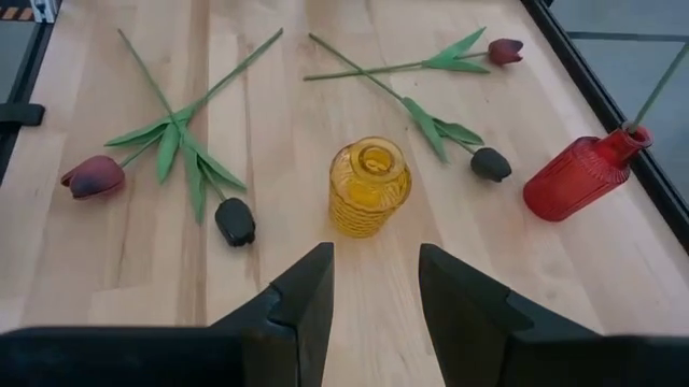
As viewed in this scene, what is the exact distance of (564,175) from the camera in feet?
1.189

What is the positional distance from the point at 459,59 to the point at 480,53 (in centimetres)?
3.6

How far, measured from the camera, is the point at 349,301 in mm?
323

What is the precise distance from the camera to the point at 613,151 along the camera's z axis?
1.066ft

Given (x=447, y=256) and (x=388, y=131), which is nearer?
(x=447, y=256)

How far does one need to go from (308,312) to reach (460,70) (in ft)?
1.692

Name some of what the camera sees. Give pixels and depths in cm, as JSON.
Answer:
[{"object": "yellow vase", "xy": [369, 187], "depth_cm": 28.1}]

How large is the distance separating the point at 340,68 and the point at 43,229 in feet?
1.218

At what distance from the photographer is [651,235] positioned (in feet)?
1.352

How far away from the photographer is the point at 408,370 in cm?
30.2

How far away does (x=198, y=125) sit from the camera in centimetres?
39.2

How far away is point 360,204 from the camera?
289mm

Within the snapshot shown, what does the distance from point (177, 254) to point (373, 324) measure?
0.626 feet

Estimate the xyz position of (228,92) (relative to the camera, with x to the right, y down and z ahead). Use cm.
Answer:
(-14.3, -12.4, 42.1)

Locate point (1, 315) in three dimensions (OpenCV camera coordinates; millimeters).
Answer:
(-275, 96, 276)

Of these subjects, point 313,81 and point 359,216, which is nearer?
point 359,216

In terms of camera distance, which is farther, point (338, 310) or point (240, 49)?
point (240, 49)

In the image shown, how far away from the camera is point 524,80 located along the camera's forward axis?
1.705ft
